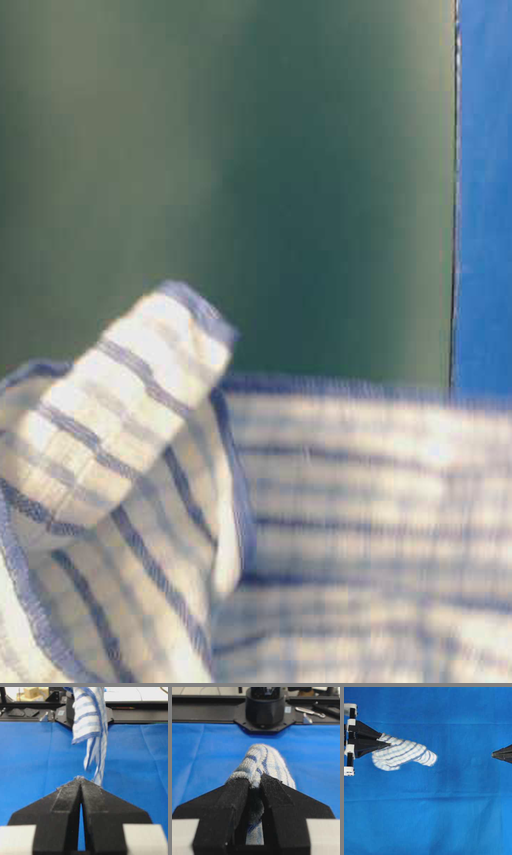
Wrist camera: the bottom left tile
### Check whether the distance from the camera to the point at (105, 781) exceeds 30 cm.
Yes.

### Tell me: the point at (109, 754) or the point at (118, 725), which is nearer the camera?
point at (109, 754)

### Compared to the point at (20, 783), how much farther from the lens is the point at (13, 696)? Measure in centimeters.
48.2

### At what distance from the camera does the point at (139, 707) appear? Measure in centimeters.
93.9

### Camera distance of the point at (159, 732)? Measure in centimeters.
74.8

### Distance between the point at (13, 696) and the point at (139, 707) please
Measure in centimeters.
55.8

